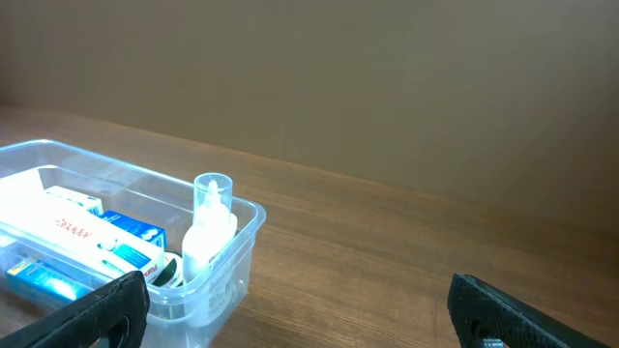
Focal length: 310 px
Q: Which is nearer to the camera, would you say: pixel x=497, y=151 or pixel x=229, y=240?
A: Between pixel x=229, y=240 and pixel x=497, y=151, the nearer to the camera turns out to be pixel x=229, y=240.
Q: Which is nearer to the camera, would you say: pixel x=191, y=215 or pixel x=165, y=63?
A: Between pixel x=165, y=63 and pixel x=191, y=215, the nearer to the camera turns out to be pixel x=191, y=215.
Q: Which is nearer to the camera, would you say: pixel x=212, y=65 or pixel x=465, y=323?
A: Between pixel x=465, y=323 and pixel x=212, y=65, the nearer to the camera turns out to be pixel x=465, y=323.
Q: Work out how far pixel x=357, y=153 is from the camera's viewpoint.
A: The depth of pixel x=357, y=153 is 61.8cm.
